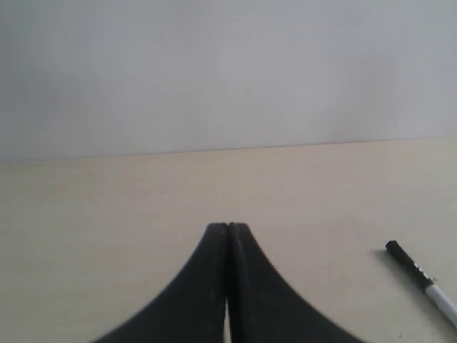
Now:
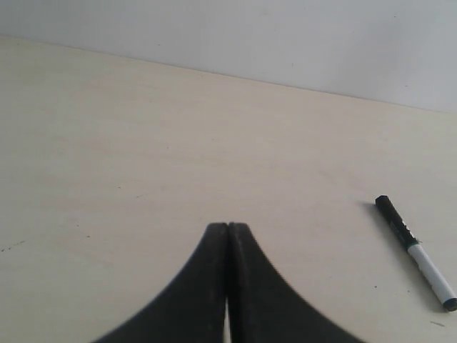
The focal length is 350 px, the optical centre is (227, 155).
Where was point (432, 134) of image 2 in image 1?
[431, 163]
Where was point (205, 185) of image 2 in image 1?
hidden
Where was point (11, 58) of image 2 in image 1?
[36, 182]
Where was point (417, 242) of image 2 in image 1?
[432, 282]
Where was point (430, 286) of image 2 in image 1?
[453, 325]
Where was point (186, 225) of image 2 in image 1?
hidden
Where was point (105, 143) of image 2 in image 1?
[127, 245]
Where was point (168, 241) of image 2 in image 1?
hidden
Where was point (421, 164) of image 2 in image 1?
[425, 197]
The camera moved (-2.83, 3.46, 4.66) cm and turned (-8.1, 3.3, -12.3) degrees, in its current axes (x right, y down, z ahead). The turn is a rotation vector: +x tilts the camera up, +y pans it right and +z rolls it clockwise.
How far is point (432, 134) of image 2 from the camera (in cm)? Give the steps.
Same point in image 1: (431, 163)
Lens distortion: small
Corrected for the turn = (431, 163) rotated by (8.1, -3.3, 12.3) degrees = (404, 154)
Parallax in x = 404 - 432 = -28 px
Pixels from centre = 404 - 227 = 177 px
Depth = (focal length * move right - pixels from centre * move ahead) / parallax = (350 * (-2.83) - 177 * 4.66) / (-28) = (-990.5 - 824.82) / (-28) = -1815.32 / (-28) = 64.8 cm
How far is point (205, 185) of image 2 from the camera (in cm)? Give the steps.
Same point in image 1: hidden, so can't triangulate
Depth: about 40.4 cm
